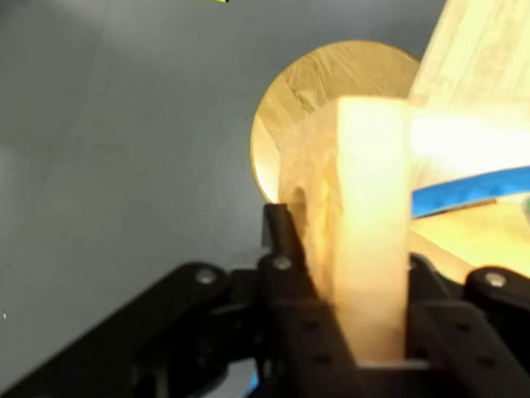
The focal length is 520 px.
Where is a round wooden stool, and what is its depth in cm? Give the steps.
Location: (357, 67)
Endpoints: (251, 158), (390, 46)
Size in pixels = √((390 − 251)² + (158 − 46)²) = 179 px
True size ≈ 30.3 cm
Distance from the camera = focal length × true size ÷ size in pixels = 520 × 30.3 ÷ 179 = 88.0 cm
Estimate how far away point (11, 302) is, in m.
2.105
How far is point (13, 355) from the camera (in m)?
2.071
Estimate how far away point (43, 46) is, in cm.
217.8
